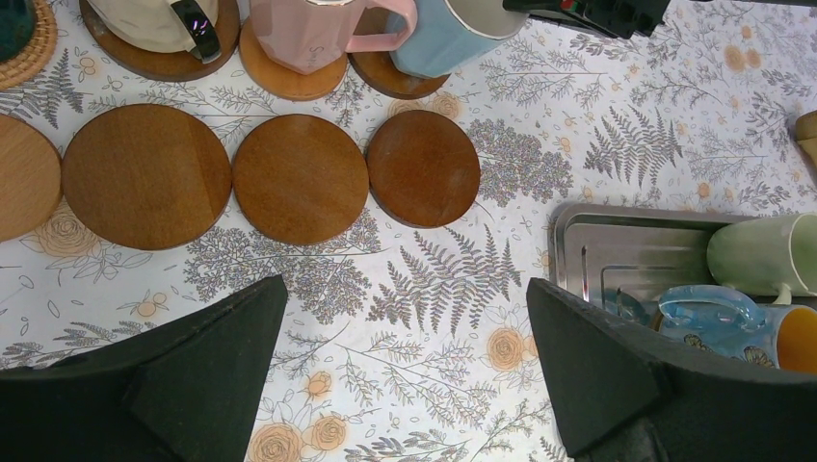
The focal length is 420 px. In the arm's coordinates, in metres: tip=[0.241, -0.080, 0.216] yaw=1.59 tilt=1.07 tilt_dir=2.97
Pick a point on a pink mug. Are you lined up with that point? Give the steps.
Pink mug: at (302, 28)
Spot straight below the gripper: (324, 297)
Error right in the picture ≈ -0.035 m
Error up in the picture ≈ 0.175 m
Picture right, in the arm's axes = (cos(yaw), sin(yaw)) = (cos(1.59), sin(1.59)) = (-0.019, 1.000)
Picture up, in the arm's axes = (-sin(yaw), cos(yaw)) = (-1.000, -0.019)
Move = error right × picture right + error up × picture up = -0.035 × (-0.019, 1.000) + 0.175 × (-1.000, -0.019) = (-0.174, -0.038) m
Goal = tip + move = (0.241, -0.080) + (-0.174, -0.038) = (0.067, -0.118) m
Distance to move = √((-0.174)² + (-0.038)²) = 0.178 m
Lined up (within 0.02 m)? 0.178 ≥ 0.02, so no
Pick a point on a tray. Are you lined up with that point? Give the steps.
Tray: at (631, 250)
Spot straight below the gripper: (324, 297)
Error right in the picture ≈ 0.333 m
Error up in the picture ≈ 0.055 m
Picture right, in the arm's axes = (cos(yaw), sin(yaw)) = (cos(1.59), sin(1.59)) = (-0.019, 1.000)
Picture up, in the arm's axes = (-sin(yaw), cos(yaw)) = (-1.000, -0.019)
Move = error right × picture right + error up × picture up = 0.333 × (-0.019, 1.000) + 0.055 × (-1.000, -0.019) = (-0.061, 0.332) m
Goal = tip + move = (0.241, -0.080) + (-0.061, 0.332) = (0.180, 0.252) m
Distance to move = √((-0.061)² + 0.332²) = 0.338 m
Lined up (within 0.02 m)? 0.338 ≥ 0.02, so no
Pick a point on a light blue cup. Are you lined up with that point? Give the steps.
Light blue cup: at (463, 26)
Spot straight below the gripper: (324, 297)
Error right in the picture ≈ 0.070 m
Error up in the picture ≈ 0.182 m
Picture right, in the arm's axes = (cos(yaw), sin(yaw)) = (cos(1.59), sin(1.59)) = (-0.019, 1.000)
Picture up, in the arm's axes = (-sin(yaw), cos(yaw)) = (-1.000, -0.019)
Move = error right × picture right + error up × picture up = 0.070 × (-0.019, 1.000) + 0.182 × (-1.000, -0.019) = (-0.183, 0.067) m
Goal = tip + move = (0.241, -0.080) + (-0.183, 0.067) = (0.058, -0.013) m
Distance to move = √((-0.183)² + 0.067²) = 0.195 m
Lined up (within 0.02 m)? 0.195 ≥ 0.02, so no
